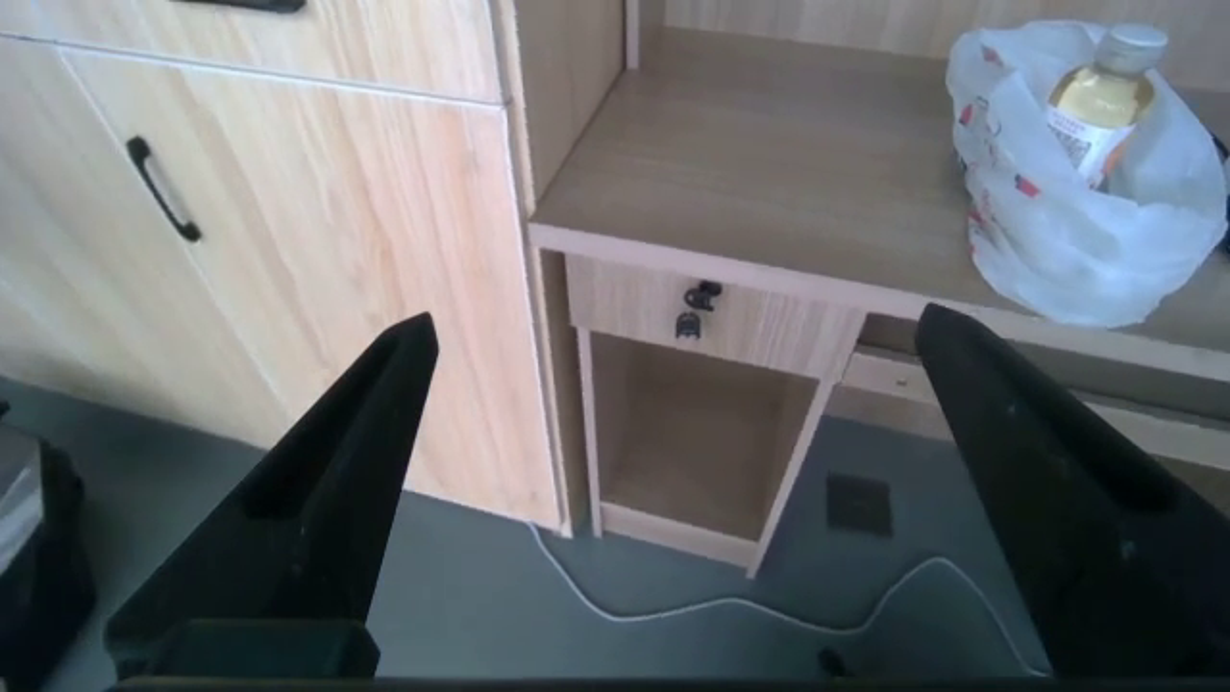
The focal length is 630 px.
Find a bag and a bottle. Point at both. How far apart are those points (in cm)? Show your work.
Bag: pixel (1086, 252), depth ≈ 46.3 cm
Bottle: pixel (1104, 93), depth ≈ 46.8 cm
Difference in the image plane ≈ 12.2 cm
Depth difference = 46.8 − 46.3 = 0.5 cm
Distance = √(difference in the image plane² + depth difference²) = √(12.2² + 0.5²) = 12.2 cm
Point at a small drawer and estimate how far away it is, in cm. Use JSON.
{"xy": [408, 45], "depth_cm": 48.1}
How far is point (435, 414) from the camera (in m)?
0.857
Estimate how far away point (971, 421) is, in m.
0.110
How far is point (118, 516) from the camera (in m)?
1.089
